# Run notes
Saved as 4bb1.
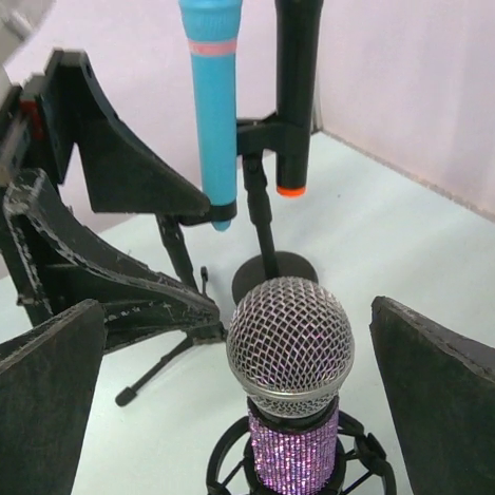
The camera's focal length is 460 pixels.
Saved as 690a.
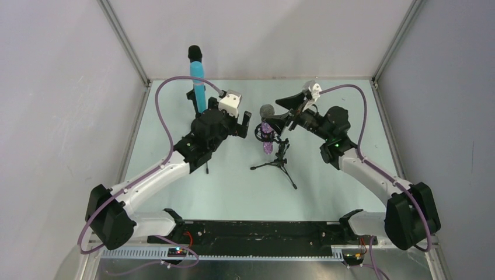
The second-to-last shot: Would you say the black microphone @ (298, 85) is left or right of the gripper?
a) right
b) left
a
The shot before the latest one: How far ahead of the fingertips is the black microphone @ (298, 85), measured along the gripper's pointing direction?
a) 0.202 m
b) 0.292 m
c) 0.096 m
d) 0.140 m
b
